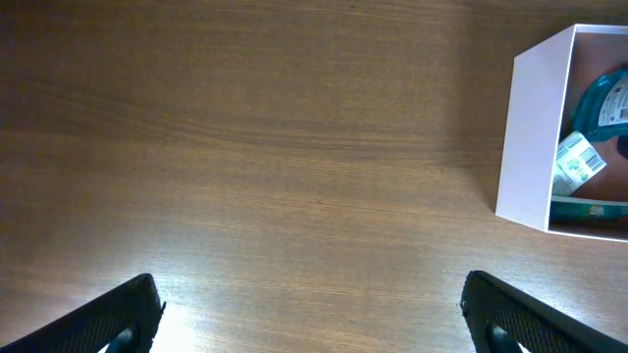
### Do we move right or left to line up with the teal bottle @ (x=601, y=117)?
Right.

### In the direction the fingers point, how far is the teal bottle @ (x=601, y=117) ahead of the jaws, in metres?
0.256 m.

